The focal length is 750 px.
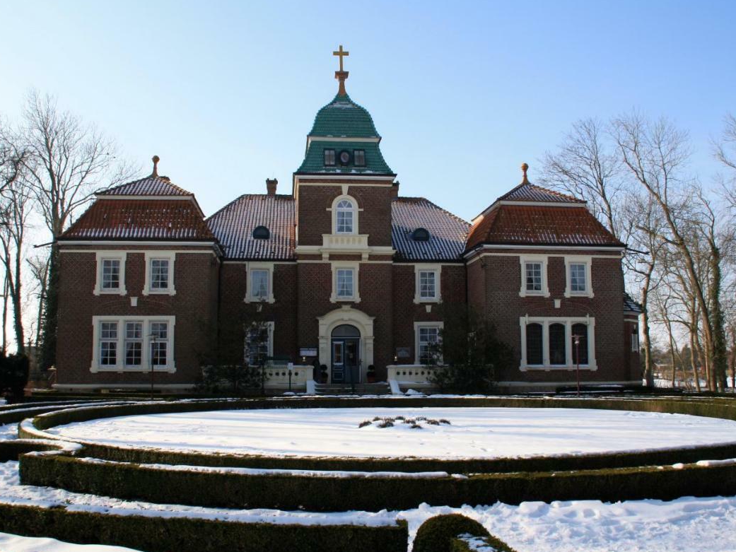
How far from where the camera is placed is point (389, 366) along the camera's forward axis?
30.3 m

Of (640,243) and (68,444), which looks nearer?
(68,444)

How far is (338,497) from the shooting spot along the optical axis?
899cm

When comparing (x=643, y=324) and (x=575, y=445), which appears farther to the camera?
(x=643, y=324)

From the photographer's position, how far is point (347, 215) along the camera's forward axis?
3264cm

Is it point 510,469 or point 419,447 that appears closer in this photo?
point 510,469

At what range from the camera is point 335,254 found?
3244 cm

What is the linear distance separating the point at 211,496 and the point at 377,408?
1480 cm

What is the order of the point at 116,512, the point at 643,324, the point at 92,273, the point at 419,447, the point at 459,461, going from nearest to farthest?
1. the point at 116,512
2. the point at 459,461
3. the point at 419,447
4. the point at 92,273
5. the point at 643,324

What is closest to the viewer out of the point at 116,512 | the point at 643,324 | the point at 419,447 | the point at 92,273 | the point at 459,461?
the point at 116,512

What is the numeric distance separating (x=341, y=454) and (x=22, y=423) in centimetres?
683

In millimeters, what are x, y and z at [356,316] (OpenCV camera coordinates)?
(-493, 1742, 32249)

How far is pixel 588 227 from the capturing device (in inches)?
1300

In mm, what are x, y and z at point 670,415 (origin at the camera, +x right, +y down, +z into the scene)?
(7964, 3686, 19820)

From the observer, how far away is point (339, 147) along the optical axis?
33069mm

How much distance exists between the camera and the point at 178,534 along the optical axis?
6830 millimetres

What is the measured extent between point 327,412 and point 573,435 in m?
8.40

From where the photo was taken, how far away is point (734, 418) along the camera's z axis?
1839cm

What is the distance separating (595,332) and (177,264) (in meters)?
17.9

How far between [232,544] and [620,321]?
28.3 meters

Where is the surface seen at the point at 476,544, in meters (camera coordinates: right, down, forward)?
(0.88, 2.18, 6.08)

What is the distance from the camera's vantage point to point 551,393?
30.1 metres

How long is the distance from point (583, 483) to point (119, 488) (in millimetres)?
5880
